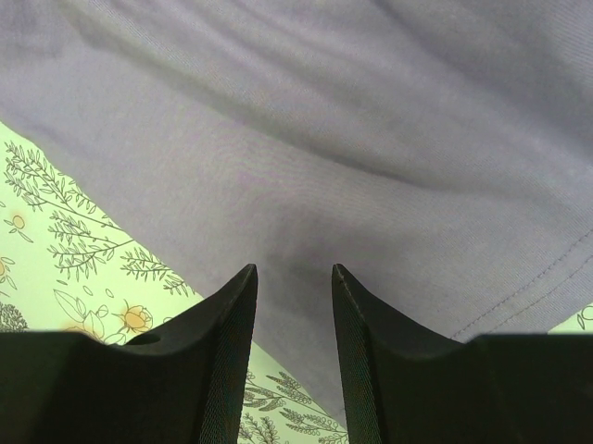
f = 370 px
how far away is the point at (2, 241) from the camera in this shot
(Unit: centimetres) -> about 21.8 cm
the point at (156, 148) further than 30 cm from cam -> no
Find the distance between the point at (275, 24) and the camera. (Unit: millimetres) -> about 139 mm
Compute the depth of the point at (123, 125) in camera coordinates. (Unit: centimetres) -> about 17.1 cm
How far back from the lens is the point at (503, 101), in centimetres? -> about 12.4 cm
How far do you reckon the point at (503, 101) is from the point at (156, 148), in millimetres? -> about 144 mm
